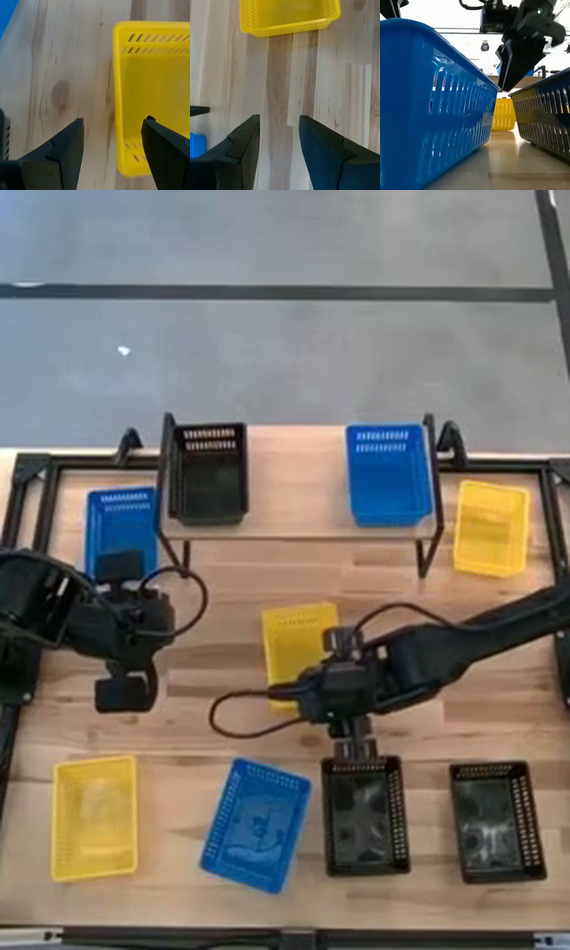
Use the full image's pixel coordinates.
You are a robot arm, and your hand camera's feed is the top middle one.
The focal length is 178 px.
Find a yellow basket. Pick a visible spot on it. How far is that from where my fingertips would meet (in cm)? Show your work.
Where the fingertips would meet: at (282, 124), depth ≈ 11.0 cm
Yellow basket: at (287, 11), depth ≈ 33.7 cm
Forward = object depth - fingertip depth = 33.7 - 11.0 = 22.7 cm
Right of the fingertips ≈ 3.0 cm
Down from the fingertips ≈ -17.3 cm
Distance = √(forward² + right² + down²) = √(22.7² + 3.0² + (-17.3)²) = 28.7 cm
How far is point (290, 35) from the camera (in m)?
0.33
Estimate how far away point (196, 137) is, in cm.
32.8
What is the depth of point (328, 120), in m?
0.31
